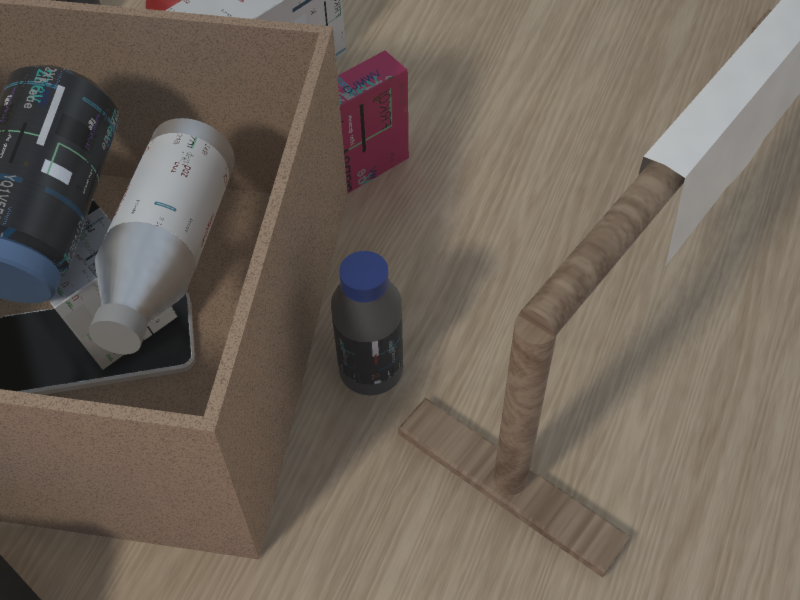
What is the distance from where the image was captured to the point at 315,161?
66.3 centimetres

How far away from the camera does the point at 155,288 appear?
591mm

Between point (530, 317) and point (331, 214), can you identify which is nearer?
point (530, 317)

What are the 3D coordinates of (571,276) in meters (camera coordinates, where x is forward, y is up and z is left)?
(0.512, 0.012, -0.086)

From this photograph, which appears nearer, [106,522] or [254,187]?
[106,522]

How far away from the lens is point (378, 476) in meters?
0.668

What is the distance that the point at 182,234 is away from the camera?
610 mm

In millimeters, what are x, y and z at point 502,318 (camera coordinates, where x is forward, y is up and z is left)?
(738, -13, -74)

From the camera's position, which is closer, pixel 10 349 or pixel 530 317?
pixel 530 317

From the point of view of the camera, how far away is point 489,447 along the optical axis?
2.183 feet

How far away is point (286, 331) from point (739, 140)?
29.8 cm

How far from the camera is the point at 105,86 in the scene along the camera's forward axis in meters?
0.736

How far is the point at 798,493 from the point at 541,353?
0.841 feet

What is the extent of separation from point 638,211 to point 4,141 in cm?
37.3

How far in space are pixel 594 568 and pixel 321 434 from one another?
197 mm

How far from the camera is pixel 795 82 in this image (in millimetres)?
662

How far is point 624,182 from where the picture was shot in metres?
0.811

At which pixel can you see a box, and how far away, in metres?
(373, 118), 0.764 metres
